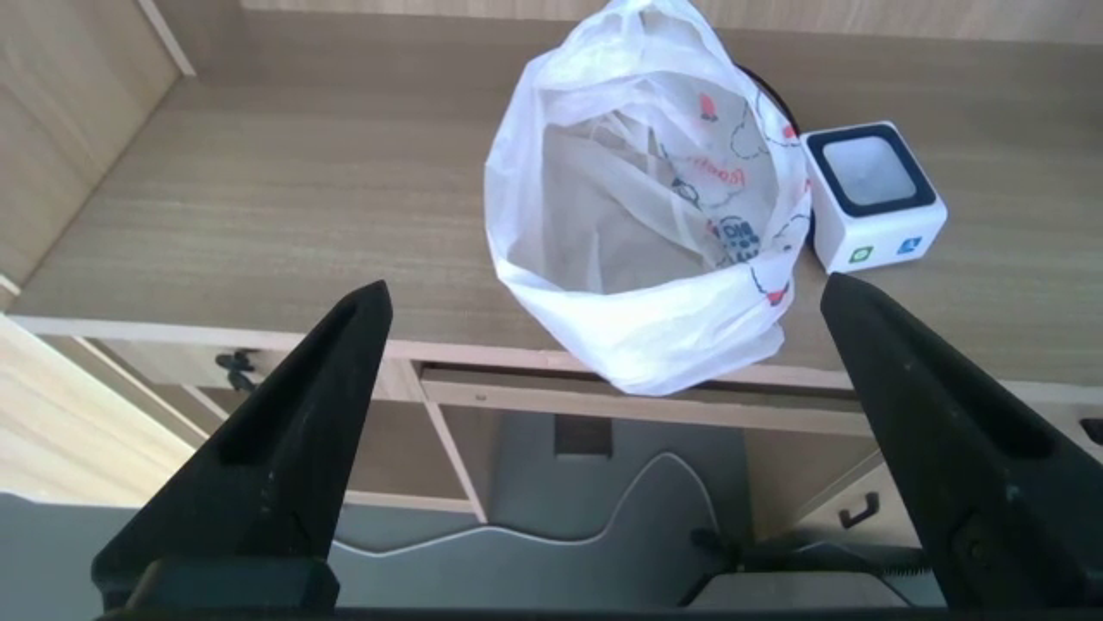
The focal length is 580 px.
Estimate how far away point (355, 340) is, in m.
0.111
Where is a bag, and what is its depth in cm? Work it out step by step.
Pixel: (647, 190)
Edges: (526, 65), (780, 345)
Span in pixels = √((780 - 526)² + (345 - 65)²) = 378 px
True span ≈ 29.2 cm
Distance from the camera = focal length × true span / span in pixels = 580 × 29.2 / 378 = 44.8 cm
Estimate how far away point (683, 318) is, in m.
0.342
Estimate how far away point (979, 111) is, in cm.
57.7
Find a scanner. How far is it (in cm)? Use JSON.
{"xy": [871, 195], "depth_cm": 43.1}
